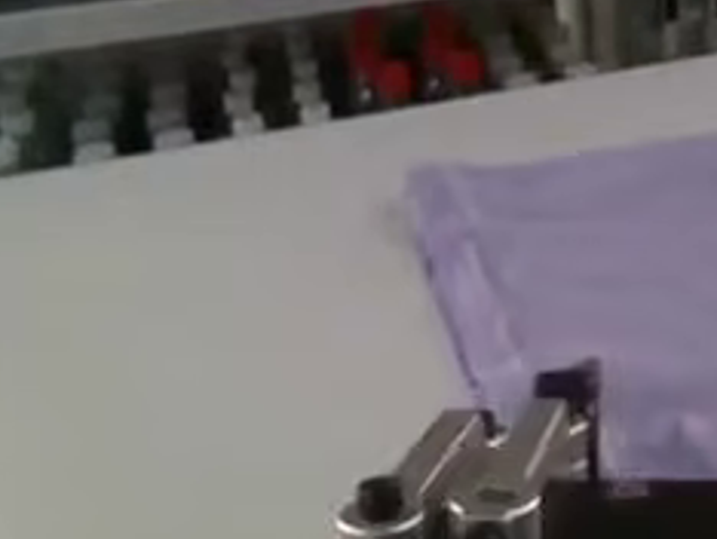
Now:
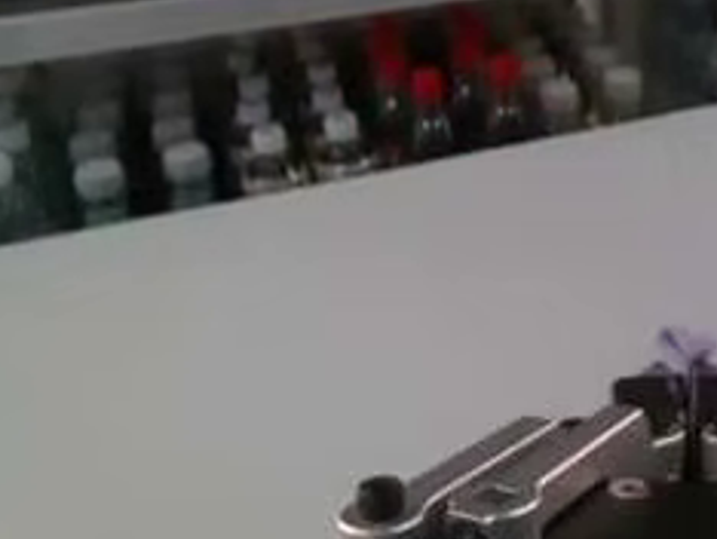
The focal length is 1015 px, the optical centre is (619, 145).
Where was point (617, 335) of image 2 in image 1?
[426, 252]
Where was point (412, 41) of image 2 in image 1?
[391, 36]
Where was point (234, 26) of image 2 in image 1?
[221, 21]
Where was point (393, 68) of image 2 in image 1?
[369, 62]
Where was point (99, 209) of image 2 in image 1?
hidden
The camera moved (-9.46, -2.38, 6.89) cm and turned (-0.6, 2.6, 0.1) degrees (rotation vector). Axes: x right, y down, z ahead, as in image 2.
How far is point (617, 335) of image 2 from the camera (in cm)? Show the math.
Match in image 1: (426, 252)
Lens distortion: small
Without the rotation = (426, 252) rotated by (0.6, -2.6, -0.1) degrees = (378, 243)
Shift in x = 378 - 617 = -239 px
Pixels from centre = 378 - 619 = -241 px
Depth = (focal length * move right - pixels from centre * move ahead) / shift = (1015 * (-9.46) - (-241) * 6.89) / (-239) = (-9601.9 - (-1660.49)) / (-239) = -7941.41 / (-239) = 33.2 cm
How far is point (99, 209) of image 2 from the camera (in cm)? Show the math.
Match in image 1: hidden, so can't triangulate
Depth by eye ≈ 87.8 cm
